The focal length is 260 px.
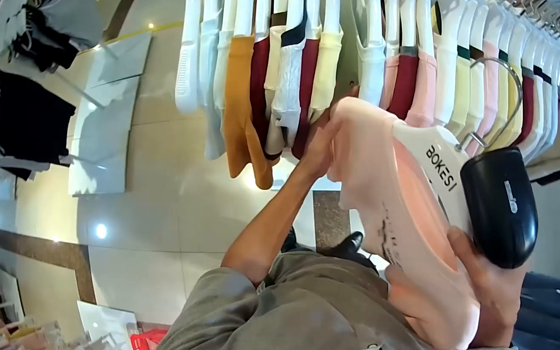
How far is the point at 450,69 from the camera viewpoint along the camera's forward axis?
299 mm

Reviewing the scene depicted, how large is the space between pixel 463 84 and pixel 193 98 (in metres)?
0.398

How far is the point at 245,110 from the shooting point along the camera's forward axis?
345 mm

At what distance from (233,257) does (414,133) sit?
0.331 m

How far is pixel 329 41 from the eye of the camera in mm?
313

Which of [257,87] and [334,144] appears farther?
[334,144]

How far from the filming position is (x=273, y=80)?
0.338m

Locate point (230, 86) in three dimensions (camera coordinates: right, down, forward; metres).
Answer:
(-0.067, -0.114, 0.323)

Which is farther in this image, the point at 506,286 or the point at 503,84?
the point at 503,84

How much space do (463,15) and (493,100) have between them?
0.147 meters

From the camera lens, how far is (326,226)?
1.514 metres

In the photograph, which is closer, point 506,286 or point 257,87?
point 506,286

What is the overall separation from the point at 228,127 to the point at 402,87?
0.256 m

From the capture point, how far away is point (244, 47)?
0.311 m

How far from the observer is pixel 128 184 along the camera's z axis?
1.623 meters

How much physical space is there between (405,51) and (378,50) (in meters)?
0.041

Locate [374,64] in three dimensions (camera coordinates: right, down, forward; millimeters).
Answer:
(126, -154, 324)

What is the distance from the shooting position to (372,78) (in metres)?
0.336

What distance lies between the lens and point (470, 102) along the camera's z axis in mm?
313

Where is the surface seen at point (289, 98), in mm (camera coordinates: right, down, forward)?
(11, -97, 323)

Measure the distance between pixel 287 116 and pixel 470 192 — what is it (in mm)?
247
